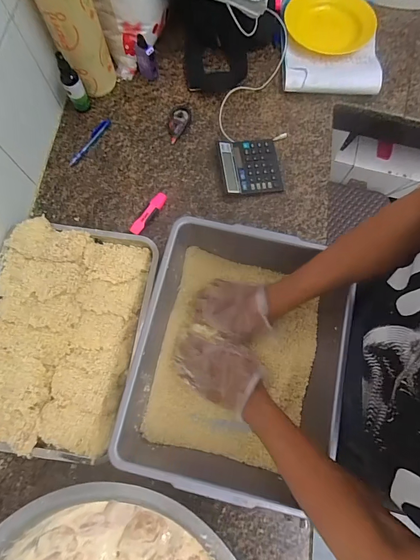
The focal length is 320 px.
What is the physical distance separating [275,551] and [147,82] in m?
0.964

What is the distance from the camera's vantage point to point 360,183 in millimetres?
984

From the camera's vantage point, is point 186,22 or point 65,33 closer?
point 65,33

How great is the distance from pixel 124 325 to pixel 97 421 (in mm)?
158

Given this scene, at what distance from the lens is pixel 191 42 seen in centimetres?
71.4

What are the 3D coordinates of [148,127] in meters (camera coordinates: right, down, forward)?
(-0.137, -0.341, 0.712)

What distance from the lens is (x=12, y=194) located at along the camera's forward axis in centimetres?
63.9

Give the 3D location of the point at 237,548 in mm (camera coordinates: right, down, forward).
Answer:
(45, 428, 506)

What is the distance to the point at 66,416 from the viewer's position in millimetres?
511

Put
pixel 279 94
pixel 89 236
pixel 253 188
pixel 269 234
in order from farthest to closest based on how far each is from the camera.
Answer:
1. pixel 279 94
2. pixel 253 188
3. pixel 89 236
4. pixel 269 234

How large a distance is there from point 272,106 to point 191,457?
2.446ft

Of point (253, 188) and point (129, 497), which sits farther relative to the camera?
point (253, 188)

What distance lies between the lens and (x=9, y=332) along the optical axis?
0.529 metres

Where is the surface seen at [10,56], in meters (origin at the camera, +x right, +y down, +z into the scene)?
(-0.372, -0.416, 0.591)

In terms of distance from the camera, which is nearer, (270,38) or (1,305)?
(1,305)

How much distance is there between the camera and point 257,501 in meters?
0.419

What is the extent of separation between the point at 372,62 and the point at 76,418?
37.88 inches

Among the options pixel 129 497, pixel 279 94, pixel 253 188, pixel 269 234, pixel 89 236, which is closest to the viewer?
pixel 129 497

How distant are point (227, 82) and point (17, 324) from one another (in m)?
0.684

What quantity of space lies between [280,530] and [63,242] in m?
0.604

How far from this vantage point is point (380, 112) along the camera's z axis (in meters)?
0.745

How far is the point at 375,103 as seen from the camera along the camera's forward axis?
0.749 metres

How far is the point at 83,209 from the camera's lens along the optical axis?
66.3cm
